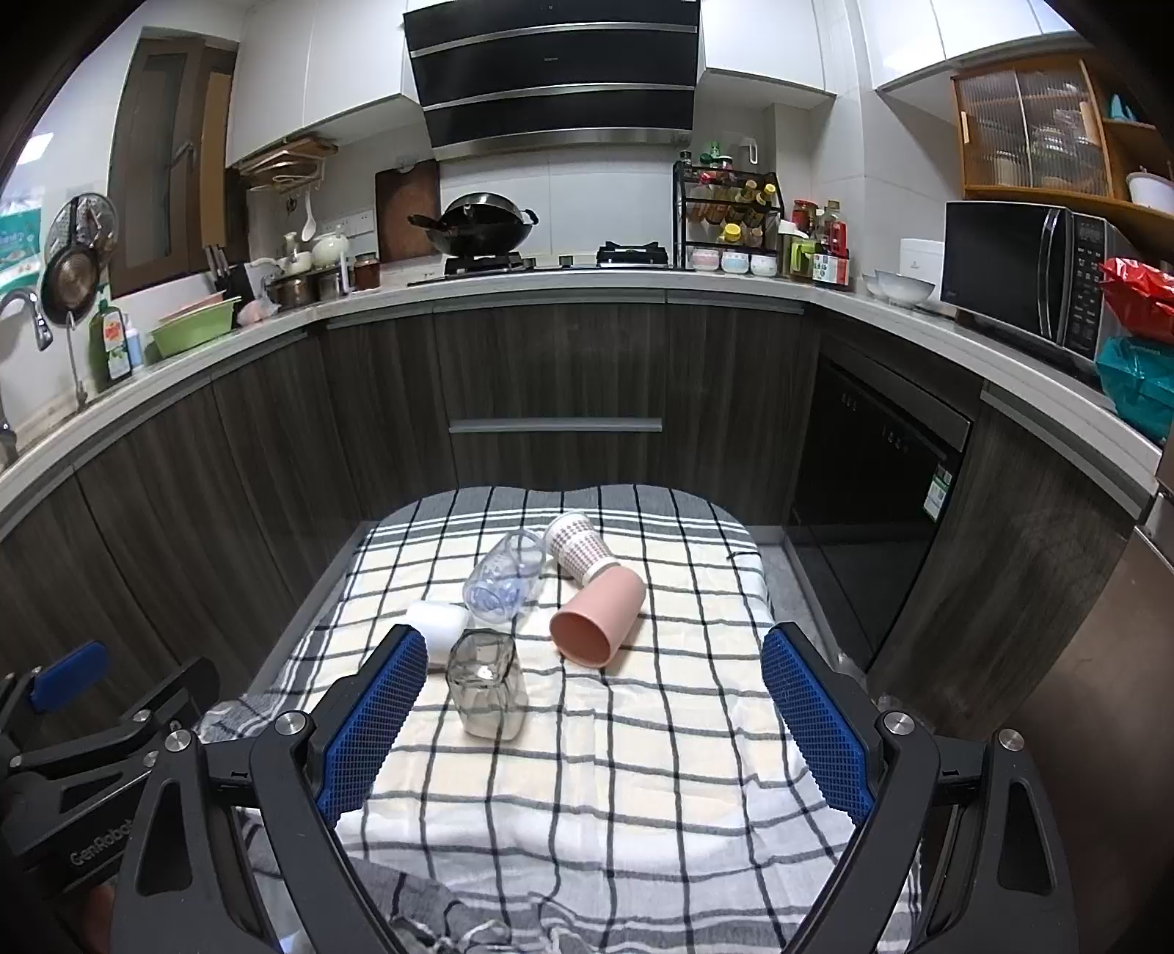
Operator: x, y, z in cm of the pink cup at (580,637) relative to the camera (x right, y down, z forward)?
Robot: (-1.4, 14.2, 46.8)
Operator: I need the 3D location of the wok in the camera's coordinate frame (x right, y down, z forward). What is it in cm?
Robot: (-32.3, -78.5, 106.3)
